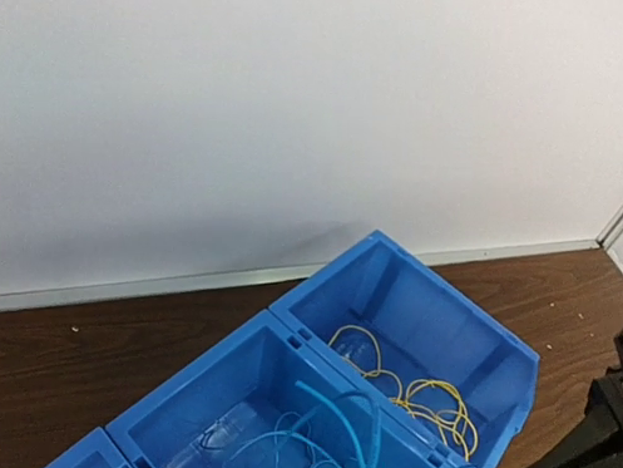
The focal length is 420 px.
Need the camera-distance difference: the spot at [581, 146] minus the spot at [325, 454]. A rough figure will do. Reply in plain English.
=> Subtracting the depth of the spot at [325, 454] from that of the spot at [581, 146] gives 18 cm.
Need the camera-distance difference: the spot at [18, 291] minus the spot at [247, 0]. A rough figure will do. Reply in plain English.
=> Subtracting the depth of the spot at [247, 0] from that of the spot at [18, 291] gives 12 cm.
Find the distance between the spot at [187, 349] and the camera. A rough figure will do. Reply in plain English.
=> The distance from the camera to the spot at [187, 349] comes out to 41 cm.
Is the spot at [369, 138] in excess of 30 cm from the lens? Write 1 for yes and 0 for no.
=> 1
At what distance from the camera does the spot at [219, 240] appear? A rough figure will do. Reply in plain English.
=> Along the camera's viewing axis, the spot at [219, 240] is 47 cm out.
